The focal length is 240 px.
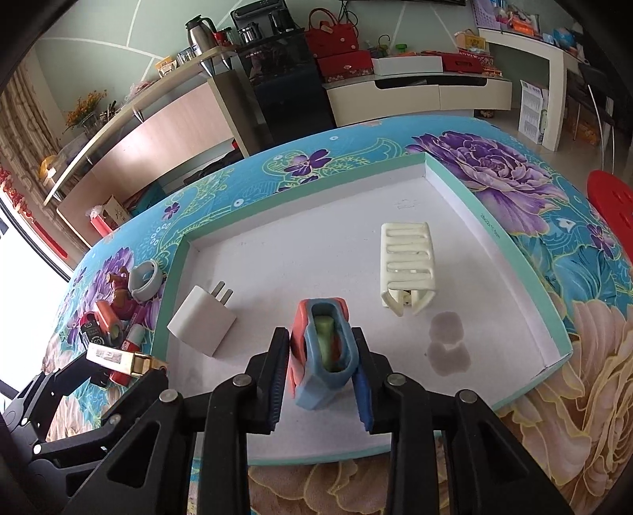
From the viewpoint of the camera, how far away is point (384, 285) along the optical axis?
121 millimetres

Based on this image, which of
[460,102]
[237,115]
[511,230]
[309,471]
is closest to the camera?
[309,471]

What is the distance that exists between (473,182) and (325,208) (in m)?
0.168

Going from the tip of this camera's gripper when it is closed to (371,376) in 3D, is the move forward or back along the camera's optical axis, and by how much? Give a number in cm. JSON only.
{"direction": "back", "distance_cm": 5.0}

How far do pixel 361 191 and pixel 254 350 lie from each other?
0.185 metres

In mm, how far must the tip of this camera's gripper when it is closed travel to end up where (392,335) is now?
54

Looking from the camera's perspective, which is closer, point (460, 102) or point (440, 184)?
point (440, 184)

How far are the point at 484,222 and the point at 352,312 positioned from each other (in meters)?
0.128

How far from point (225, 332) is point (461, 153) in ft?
1.087

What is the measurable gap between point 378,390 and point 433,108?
151.0cm

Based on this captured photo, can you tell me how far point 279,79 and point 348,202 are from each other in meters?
1.061

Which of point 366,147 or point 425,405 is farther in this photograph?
point 366,147

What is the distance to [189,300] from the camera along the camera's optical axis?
16.5 cm

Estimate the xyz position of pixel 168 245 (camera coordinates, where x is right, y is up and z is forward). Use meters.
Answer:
(-0.212, 0.039, 0.303)

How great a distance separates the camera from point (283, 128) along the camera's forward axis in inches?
42.35

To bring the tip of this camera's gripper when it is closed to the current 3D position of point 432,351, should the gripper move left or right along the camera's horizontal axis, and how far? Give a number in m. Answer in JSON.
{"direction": "right", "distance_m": 0.073}

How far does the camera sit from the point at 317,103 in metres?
0.988

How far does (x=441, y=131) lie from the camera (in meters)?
0.280

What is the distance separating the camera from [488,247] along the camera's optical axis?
0.157 metres

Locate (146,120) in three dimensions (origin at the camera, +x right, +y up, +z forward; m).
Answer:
(-1.002, 0.898, 0.959)

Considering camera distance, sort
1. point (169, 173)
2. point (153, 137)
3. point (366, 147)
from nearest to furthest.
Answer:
point (366, 147), point (153, 137), point (169, 173)

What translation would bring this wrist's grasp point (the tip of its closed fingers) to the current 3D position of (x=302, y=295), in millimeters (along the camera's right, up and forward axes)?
(-11, 19, 61)

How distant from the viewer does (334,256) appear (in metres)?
0.204

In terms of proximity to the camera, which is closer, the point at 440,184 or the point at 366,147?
the point at 440,184

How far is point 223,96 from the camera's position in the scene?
2.315 feet

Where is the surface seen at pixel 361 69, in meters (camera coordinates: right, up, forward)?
(0.259, 1.135, 0.983)

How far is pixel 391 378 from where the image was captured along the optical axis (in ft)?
0.250
